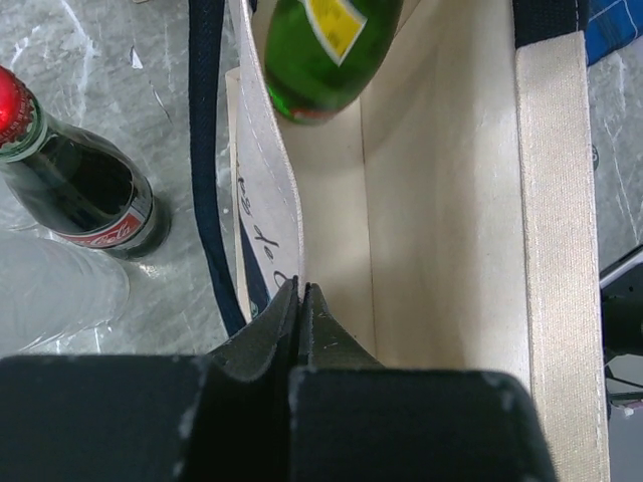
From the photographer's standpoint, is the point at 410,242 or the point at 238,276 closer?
the point at 410,242

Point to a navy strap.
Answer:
(206, 152)

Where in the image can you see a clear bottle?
(50, 291)

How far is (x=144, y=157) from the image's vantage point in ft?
1.17

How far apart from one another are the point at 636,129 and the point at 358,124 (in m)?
0.40

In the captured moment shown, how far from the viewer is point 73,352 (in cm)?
32.7

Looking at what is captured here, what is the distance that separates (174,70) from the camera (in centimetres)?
37.3

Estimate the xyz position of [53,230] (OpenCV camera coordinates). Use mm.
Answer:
(-138, -7, 201)

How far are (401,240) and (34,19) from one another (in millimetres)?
379

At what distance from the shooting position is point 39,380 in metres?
0.03

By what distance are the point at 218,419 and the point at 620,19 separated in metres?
0.68

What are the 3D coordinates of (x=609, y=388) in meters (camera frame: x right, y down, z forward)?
(0.336, 0.168, 0.451)

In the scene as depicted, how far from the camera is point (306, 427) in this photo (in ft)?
0.10

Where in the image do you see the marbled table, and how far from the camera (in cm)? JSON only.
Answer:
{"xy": [151, 60], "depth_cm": 36.9}

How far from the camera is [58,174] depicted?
161 millimetres

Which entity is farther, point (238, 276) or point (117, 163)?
point (238, 276)

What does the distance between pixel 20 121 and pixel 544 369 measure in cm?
22.5

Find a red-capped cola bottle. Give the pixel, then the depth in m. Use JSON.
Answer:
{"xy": [85, 196], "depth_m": 0.185}

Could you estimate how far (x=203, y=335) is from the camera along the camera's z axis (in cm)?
35.4

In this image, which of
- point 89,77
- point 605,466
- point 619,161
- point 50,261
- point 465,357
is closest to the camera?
point 605,466

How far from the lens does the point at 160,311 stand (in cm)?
34.7
